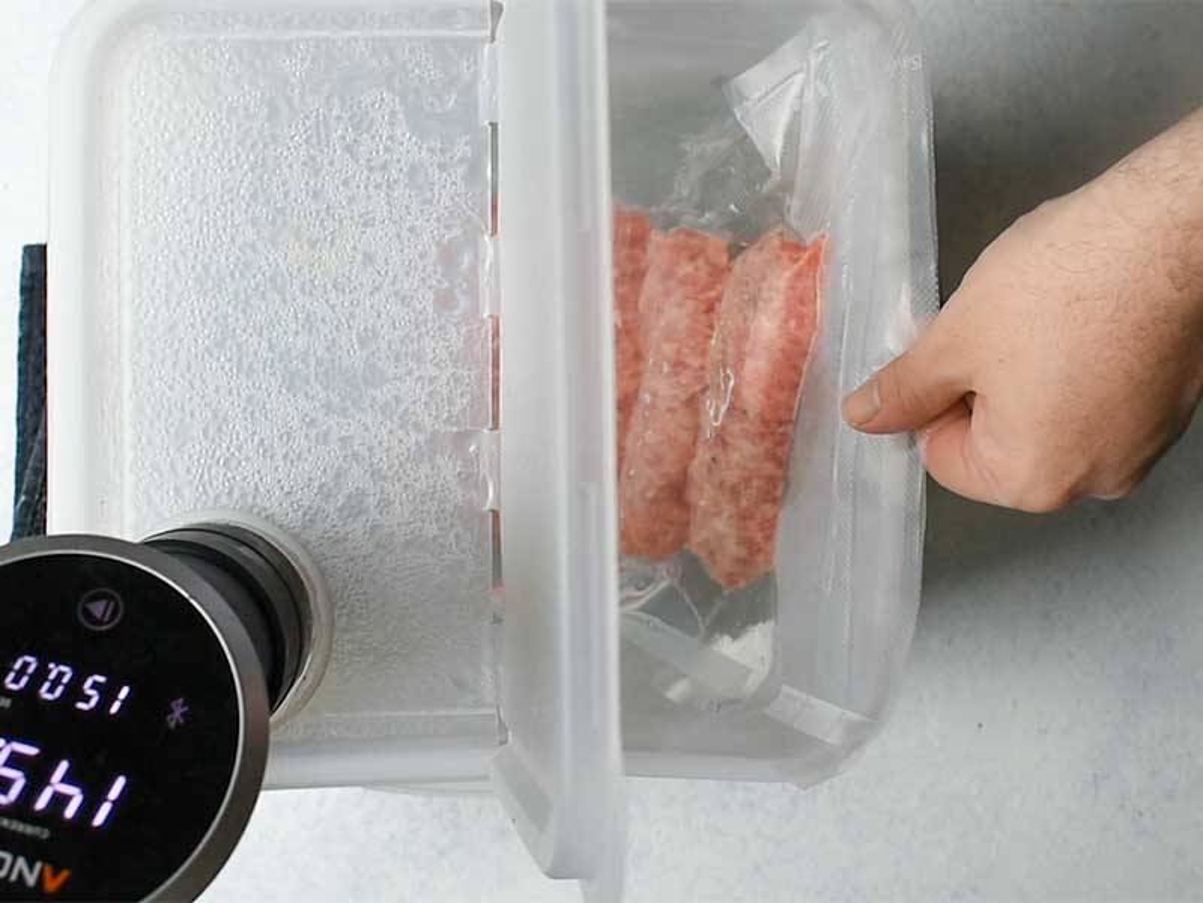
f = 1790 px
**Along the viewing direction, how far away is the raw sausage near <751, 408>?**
Maybe 62.7 cm.

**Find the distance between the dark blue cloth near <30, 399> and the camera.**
Approximately 67.7 cm.

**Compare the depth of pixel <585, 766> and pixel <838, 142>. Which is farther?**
Pixel <838, 142> is farther.

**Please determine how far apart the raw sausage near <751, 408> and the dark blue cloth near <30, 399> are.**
Somewhere around 27.3 cm.

